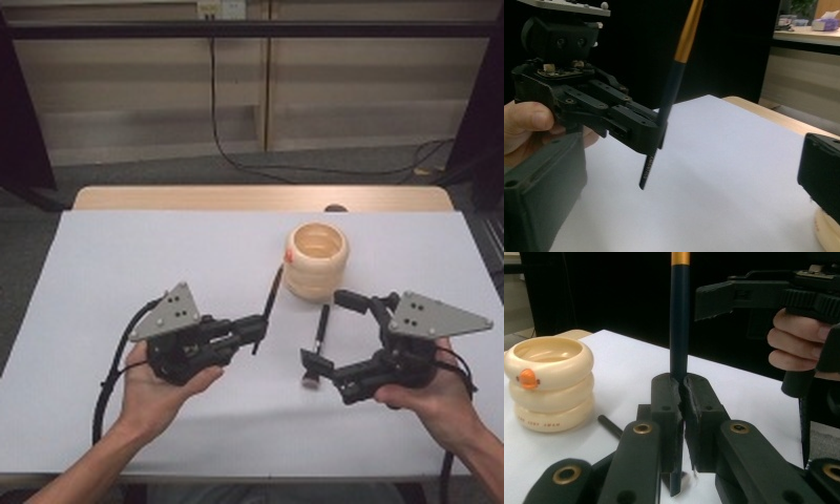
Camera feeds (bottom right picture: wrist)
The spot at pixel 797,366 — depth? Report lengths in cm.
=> 21.1 cm
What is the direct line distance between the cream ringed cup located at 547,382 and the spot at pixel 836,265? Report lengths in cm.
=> 28.0 cm
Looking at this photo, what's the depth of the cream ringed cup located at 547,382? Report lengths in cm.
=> 23.9 cm
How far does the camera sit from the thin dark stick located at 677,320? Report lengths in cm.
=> 8.4 cm
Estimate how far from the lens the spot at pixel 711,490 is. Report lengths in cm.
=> 25.1 cm
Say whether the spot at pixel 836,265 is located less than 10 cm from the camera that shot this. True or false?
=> false
